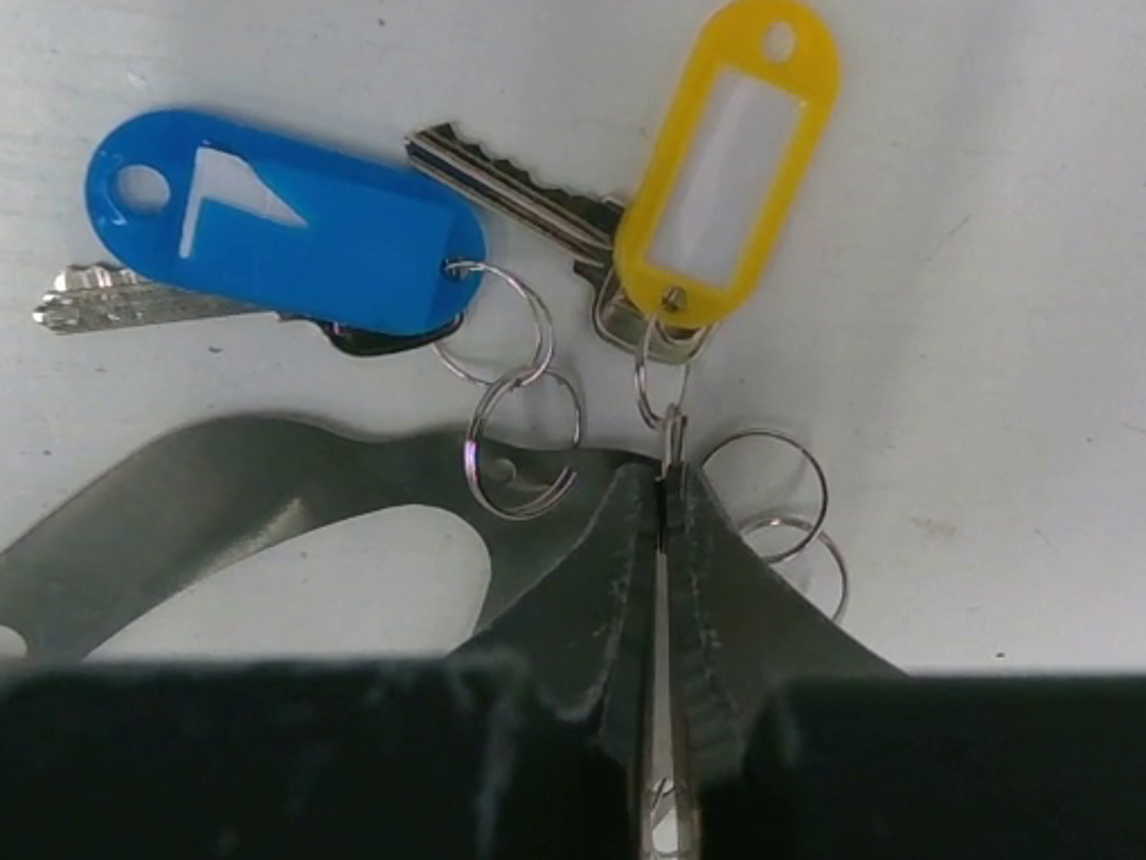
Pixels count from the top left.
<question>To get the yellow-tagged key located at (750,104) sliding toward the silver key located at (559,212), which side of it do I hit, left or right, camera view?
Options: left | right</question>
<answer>right</answer>
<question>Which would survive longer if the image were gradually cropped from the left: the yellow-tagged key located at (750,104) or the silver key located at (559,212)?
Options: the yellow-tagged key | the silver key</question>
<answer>the yellow-tagged key</answer>
